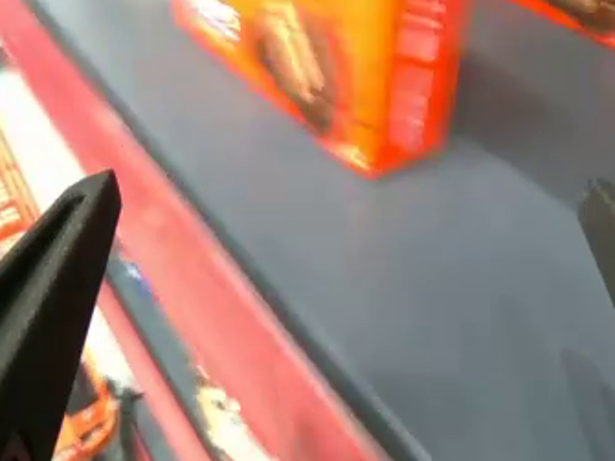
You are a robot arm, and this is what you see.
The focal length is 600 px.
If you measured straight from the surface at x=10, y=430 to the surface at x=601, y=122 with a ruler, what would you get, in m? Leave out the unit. 0.30
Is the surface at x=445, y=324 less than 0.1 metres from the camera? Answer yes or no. no
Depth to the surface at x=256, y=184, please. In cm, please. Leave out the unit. 27
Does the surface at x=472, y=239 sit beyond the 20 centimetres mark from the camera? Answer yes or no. yes
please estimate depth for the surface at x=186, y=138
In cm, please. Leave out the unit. 29
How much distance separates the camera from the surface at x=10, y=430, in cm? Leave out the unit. 8
